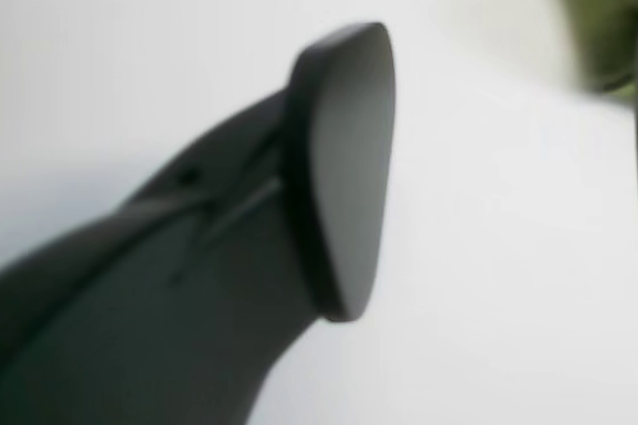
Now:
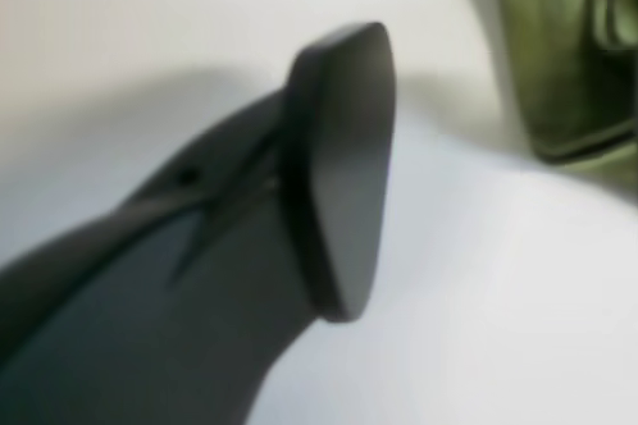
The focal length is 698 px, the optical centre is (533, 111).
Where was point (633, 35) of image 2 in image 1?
out of view
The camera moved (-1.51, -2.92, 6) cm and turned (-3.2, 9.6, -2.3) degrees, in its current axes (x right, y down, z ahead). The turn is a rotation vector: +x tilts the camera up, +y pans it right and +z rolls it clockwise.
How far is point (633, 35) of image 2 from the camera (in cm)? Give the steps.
In image 1: out of view, so can't triangulate
Estimated depth ≈ 15.4 cm
